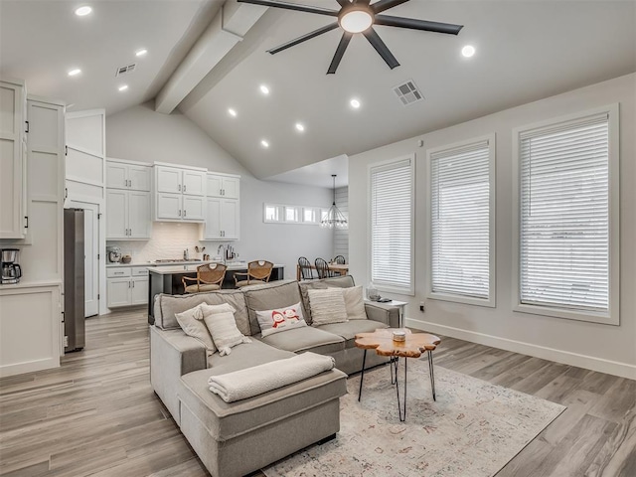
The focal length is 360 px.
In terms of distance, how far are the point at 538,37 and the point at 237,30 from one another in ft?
11.2

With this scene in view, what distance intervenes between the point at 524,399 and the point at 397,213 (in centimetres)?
333

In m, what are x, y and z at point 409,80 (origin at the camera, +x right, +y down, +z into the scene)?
(1.19, -2.03, 4.60)

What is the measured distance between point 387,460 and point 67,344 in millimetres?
3990

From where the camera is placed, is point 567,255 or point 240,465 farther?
point 567,255

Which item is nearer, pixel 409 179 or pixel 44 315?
pixel 44 315

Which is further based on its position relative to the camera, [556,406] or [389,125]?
[389,125]

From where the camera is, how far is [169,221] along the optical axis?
7.44 m

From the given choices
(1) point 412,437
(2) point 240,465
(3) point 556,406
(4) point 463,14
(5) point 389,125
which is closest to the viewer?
(2) point 240,465

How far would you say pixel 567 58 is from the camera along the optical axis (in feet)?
11.7

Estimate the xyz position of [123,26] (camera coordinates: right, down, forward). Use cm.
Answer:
(-208, -228, 382)

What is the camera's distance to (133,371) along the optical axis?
3.71 m

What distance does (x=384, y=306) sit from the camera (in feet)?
13.5

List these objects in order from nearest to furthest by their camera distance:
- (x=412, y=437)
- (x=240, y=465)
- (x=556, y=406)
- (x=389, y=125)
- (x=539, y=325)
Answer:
(x=240, y=465) < (x=412, y=437) < (x=556, y=406) < (x=539, y=325) < (x=389, y=125)

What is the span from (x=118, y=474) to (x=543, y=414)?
3.01m

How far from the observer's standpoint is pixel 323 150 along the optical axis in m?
6.91

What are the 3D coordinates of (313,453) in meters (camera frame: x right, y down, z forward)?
(-0.03, 1.37, 2.28)

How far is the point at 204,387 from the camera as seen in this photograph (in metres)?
2.20

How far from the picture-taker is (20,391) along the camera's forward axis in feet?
10.6

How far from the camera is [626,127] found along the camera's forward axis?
11.5 ft

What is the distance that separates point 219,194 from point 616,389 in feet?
24.7

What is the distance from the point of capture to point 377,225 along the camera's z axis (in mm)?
6199

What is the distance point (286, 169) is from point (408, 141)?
3.40 metres
